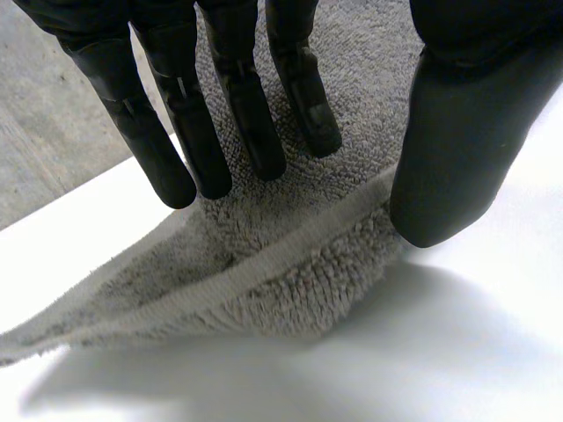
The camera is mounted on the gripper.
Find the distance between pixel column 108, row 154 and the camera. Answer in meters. 0.585
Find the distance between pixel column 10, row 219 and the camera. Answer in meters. 0.495
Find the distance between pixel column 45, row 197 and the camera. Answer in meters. 0.523
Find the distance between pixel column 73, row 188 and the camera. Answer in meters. 0.549
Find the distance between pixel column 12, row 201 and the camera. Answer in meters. 0.496
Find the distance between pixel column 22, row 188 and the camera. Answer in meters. 0.503
